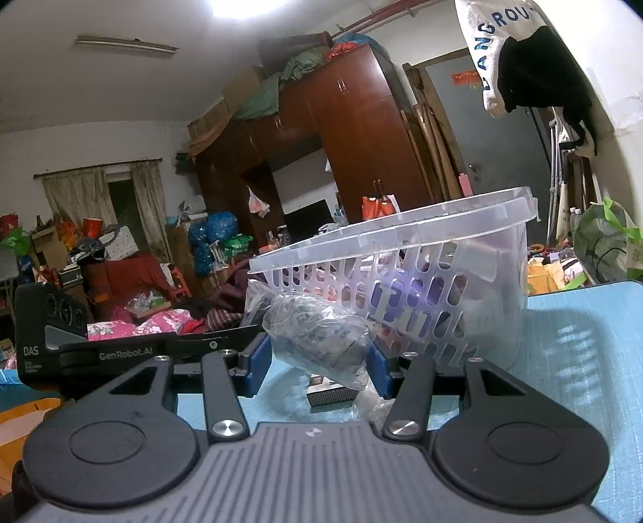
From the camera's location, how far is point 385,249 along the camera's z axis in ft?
0.64

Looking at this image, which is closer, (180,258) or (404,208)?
(404,208)

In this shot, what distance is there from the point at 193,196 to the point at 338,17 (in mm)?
2925

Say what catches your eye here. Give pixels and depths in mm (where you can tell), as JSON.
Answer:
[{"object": "crumpled clear plastic packet", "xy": [317, 337]}, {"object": "small dark box", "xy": [331, 394], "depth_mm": 232}]

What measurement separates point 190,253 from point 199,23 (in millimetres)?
2651

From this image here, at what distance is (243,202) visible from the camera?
325.8 centimetres

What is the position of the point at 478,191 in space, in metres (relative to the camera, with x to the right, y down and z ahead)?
(1.336, -0.646, 2.192)

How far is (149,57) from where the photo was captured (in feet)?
7.28

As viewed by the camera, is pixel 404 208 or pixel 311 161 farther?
pixel 311 161

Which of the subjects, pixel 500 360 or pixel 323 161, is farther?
pixel 323 161

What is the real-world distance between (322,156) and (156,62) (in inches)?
88.31

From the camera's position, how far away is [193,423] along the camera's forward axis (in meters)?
0.25

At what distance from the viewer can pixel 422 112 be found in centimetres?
234.3

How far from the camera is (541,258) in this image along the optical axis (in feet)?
3.69

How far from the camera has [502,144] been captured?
1.97 metres

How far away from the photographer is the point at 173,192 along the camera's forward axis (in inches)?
144.65

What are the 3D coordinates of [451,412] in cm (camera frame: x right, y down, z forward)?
(9.1, 9.8, 17.4)

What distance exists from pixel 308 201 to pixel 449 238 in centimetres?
329.1
